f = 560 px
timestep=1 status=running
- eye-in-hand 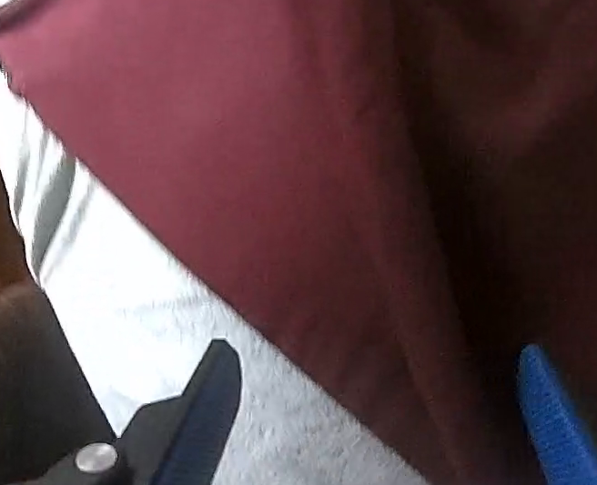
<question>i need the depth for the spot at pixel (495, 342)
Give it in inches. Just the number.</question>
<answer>5.5</answer>
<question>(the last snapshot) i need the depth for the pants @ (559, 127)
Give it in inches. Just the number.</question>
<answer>5.8</answer>
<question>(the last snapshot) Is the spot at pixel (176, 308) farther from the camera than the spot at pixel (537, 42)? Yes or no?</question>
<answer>Yes</answer>
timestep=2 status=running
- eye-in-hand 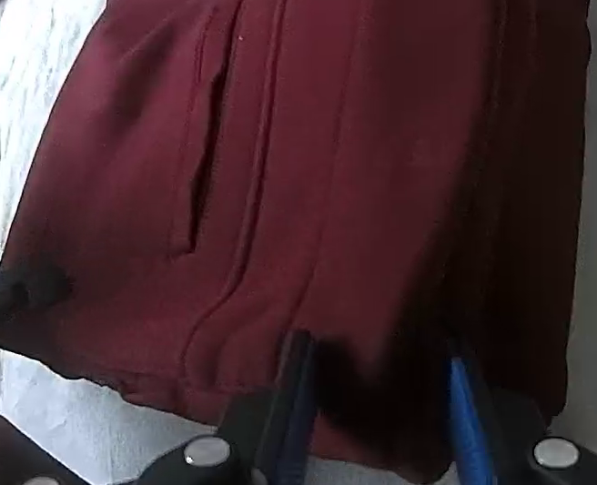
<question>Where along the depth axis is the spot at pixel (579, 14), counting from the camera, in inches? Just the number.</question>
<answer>6.5</answer>
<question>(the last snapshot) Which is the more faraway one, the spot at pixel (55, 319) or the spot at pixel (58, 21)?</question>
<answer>spot at pixel (58, 21)</answer>
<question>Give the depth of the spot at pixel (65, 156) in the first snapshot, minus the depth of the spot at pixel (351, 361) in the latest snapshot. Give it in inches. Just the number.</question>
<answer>7.2</answer>
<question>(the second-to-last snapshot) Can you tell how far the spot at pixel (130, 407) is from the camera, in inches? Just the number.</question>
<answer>8.9</answer>
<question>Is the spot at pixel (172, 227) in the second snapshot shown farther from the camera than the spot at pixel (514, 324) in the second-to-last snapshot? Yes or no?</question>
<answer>Yes</answer>
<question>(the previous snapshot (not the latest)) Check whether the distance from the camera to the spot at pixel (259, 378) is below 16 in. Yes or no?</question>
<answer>Yes</answer>
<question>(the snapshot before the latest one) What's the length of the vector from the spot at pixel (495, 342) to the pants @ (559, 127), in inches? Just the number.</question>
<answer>2.6</answer>
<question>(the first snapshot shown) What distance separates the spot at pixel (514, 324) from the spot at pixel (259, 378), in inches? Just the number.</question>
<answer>3.6</answer>
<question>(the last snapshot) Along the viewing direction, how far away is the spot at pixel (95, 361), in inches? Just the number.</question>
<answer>7.9</answer>
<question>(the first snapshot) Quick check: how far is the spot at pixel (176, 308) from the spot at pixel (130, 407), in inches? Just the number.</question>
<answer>2.0</answer>
